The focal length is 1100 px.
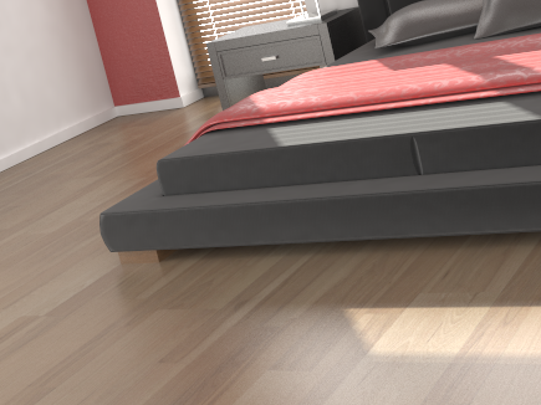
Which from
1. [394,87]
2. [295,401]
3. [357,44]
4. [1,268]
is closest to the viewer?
[295,401]

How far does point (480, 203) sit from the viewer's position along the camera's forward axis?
2979 mm

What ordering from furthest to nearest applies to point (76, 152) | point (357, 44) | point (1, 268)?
1. point (76, 152)
2. point (357, 44)
3. point (1, 268)

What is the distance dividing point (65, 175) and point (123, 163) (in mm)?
300

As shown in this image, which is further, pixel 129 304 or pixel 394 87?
pixel 394 87

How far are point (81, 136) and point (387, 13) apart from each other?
6.57 ft

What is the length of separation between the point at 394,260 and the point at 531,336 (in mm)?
705

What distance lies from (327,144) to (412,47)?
1467 millimetres

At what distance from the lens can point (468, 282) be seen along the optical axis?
2848mm

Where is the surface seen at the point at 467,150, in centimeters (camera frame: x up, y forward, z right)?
(15, 311, 55)

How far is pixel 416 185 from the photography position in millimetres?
3104

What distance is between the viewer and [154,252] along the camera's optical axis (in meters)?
3.61

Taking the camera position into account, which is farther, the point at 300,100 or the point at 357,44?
the point at 357,44

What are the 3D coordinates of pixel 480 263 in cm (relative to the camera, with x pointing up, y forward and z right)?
(-16, 295, 55)

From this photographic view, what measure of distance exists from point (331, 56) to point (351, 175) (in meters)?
2.08

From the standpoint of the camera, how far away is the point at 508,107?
321cm

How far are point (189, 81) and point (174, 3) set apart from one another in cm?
48

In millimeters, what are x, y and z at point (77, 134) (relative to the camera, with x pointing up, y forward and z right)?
(394, 6378, -1124)

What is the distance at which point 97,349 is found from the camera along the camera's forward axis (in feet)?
9.80

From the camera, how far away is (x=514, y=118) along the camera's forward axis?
10.1 ft

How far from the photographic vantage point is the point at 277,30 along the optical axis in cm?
540

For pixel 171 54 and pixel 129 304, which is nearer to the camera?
pixel 129 304

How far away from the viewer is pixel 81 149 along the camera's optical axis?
591cm
